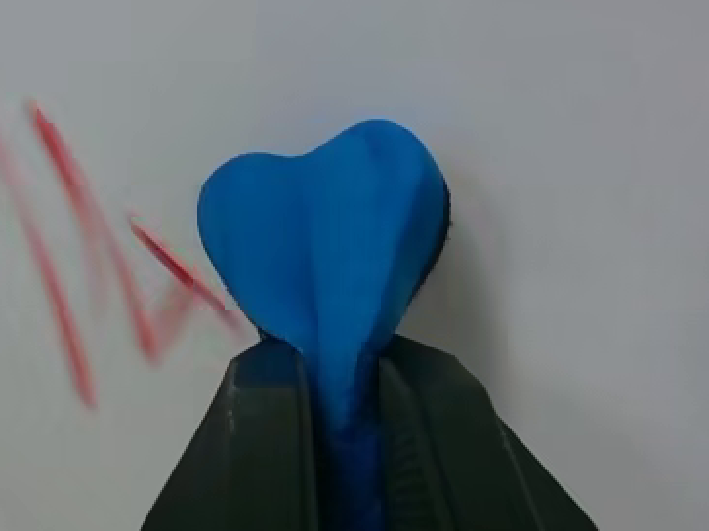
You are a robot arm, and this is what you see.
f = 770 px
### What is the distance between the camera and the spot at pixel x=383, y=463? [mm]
81mm

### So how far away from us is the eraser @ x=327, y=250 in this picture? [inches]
3.8in

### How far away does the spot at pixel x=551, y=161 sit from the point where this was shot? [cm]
11.3cm

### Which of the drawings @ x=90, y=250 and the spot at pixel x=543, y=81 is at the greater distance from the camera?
The drawings @ x=90, y=250

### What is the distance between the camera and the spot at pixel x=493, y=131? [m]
0.114m

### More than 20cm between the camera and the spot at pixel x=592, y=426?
No

